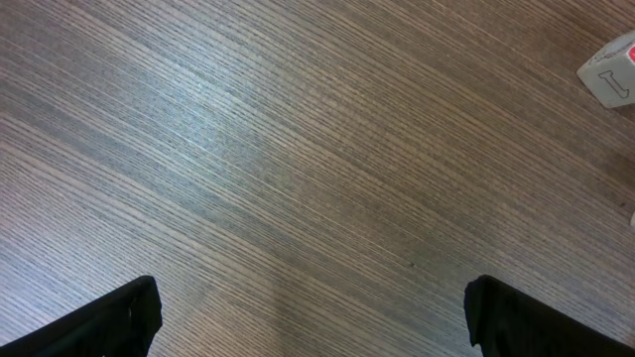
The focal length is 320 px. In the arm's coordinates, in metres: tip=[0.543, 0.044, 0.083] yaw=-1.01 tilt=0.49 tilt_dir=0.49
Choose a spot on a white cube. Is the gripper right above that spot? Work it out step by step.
White cube: pixel (607, 72)
Going straight down, the gripper lands at: (311, 241)
Gap right in the picture ≈ 0.161 m
Gap up in the picture ≈ 0.097 m
Picture right, in the arm's axes = (cos(yaw), sin(yaw)) = (cos(-1.01), sin(-1.01)) = (0.532, -0.847)
Picture up, in the arm's axes = (-sin(yaw), cos(yaw)) = (0.847, 0.532)
Move = gap right · picture right + gap up · picture up = 0.161 · (0.532, -0.847) + 0.097 · (0.847, 0.532) = (0.168, -0.085) m
Target = tip + move = (0.543, 0.044) + (0.168, -0.085) = (0.711, -0.041) m
Length of the move = √(0.168² + (-0.085)²) = 0.188 m
Lined up (within 0.02 m)? 0.188 ≥ 0.02, so no
